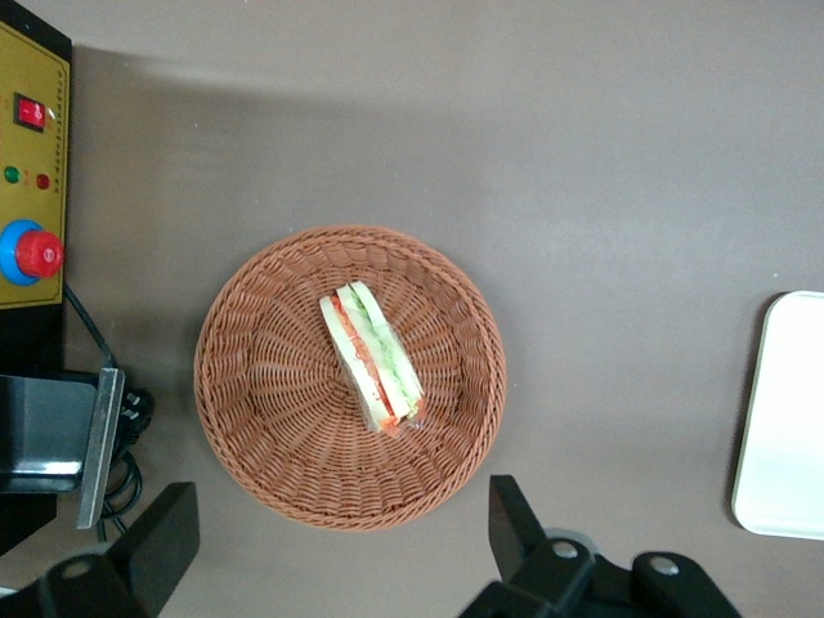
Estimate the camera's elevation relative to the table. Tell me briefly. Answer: It's 52 centimetres up.
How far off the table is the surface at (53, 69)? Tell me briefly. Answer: Its height is 4 centimetres.
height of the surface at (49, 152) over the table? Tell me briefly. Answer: It's 4 centimetres up.
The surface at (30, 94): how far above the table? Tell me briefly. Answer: It's 6 centimetres up.
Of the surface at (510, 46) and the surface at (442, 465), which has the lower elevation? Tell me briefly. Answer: It's the surface at (510, 46).
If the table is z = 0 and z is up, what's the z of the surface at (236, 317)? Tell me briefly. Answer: Its height is 4 centimetres.
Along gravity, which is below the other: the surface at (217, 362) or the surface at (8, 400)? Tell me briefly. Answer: It's the surface at (217, 362).
